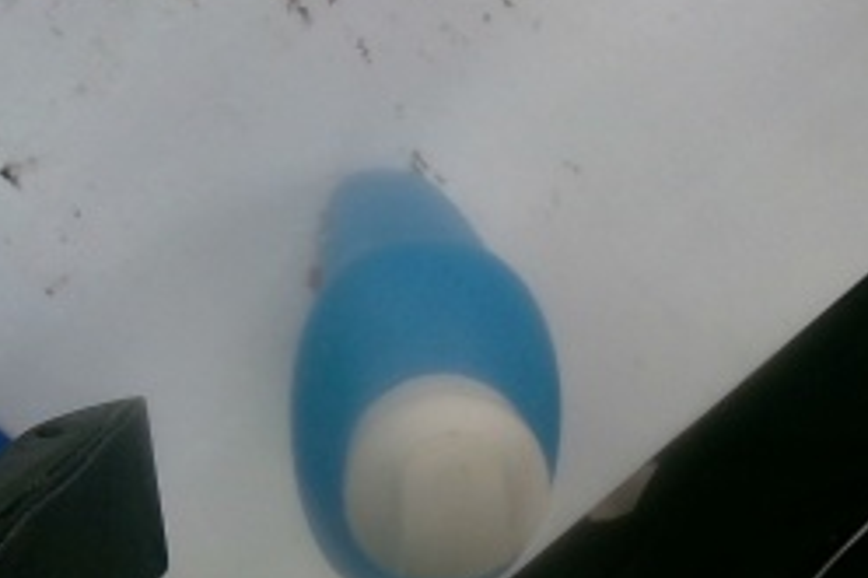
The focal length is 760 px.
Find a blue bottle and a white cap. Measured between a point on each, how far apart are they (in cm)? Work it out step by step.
Blue bottle: pixel (428, 376), depth ≈ 12.6 cm
White cap: pixel (449, 467), depth ≈ 11.7 cm
Offset in the image plane ≈ 1.4 cm
Depth offset = 12.6 - 11.7 = 0.9 cm
Distance = √(offset in the image plane² + depth offset²) = √(1.4² + 0.9²) = 1.7 cm
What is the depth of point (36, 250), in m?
0.276
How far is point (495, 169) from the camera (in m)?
0.289
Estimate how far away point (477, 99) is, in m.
0.280
